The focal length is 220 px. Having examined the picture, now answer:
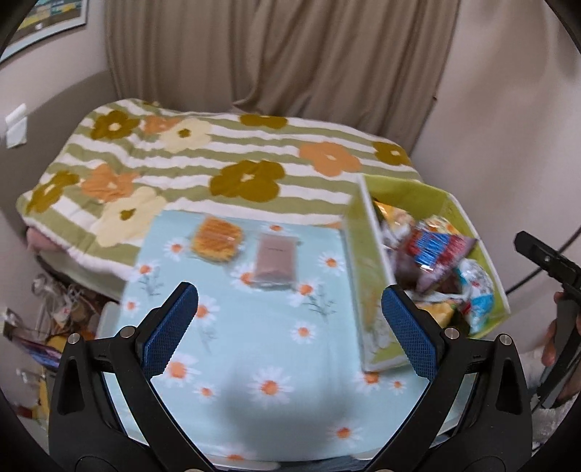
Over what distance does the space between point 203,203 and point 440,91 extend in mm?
1493

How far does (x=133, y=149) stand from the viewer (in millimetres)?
845

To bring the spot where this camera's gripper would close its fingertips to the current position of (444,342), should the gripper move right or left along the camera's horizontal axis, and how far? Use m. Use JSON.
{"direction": "right", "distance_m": 0.058}

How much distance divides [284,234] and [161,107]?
4.981ft

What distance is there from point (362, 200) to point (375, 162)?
82.4cm

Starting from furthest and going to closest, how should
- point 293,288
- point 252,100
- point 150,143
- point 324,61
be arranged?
point 252,100 → point 324,61 → point 150,143 → point 293,288

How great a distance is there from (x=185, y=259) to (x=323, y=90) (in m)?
1.280

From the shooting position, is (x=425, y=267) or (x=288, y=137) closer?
(x=425, y=267)

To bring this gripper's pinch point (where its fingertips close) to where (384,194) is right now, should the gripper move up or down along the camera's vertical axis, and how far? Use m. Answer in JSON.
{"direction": "up", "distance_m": 0.093}

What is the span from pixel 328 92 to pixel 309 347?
138.6cm

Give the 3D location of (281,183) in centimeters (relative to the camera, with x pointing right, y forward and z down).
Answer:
(-3.6, 84.6, -15.4)

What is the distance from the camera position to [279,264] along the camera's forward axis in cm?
35.9

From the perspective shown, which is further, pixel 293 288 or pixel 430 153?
pixel 430 153

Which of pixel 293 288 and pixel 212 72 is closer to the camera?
pixel 293 288

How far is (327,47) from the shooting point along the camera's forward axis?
3.310ft

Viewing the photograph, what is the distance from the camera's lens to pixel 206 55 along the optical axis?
3.343ft

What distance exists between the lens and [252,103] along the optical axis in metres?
1.268

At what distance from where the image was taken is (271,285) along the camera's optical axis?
1.193 ft

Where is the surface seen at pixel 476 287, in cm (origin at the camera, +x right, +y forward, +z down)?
(28.1, 24.2, 9.6)

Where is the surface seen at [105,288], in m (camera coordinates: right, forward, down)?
(-0.684, 0.590, 0.237)

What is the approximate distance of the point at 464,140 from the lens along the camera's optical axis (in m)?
0.861

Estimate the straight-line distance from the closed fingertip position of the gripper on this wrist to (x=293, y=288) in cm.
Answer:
24.8

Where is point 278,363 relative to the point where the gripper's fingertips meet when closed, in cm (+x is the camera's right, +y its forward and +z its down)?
(-1.8, 14.8, 16.7)

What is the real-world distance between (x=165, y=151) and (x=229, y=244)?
789mm

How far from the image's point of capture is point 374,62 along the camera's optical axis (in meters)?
1.041

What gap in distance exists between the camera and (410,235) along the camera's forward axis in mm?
295

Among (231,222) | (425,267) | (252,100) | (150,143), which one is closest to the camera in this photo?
(425,267)
